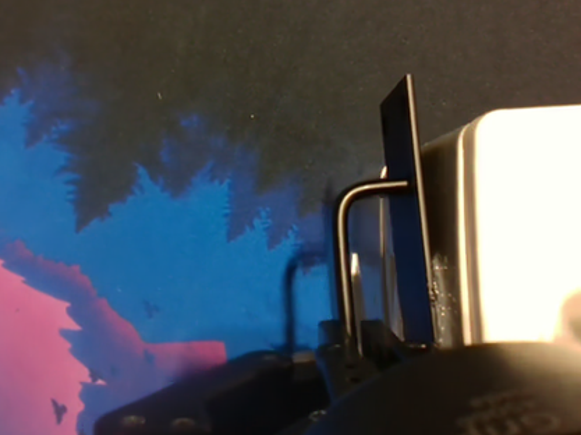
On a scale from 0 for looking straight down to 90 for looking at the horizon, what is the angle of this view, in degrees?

approximately 7 degrees

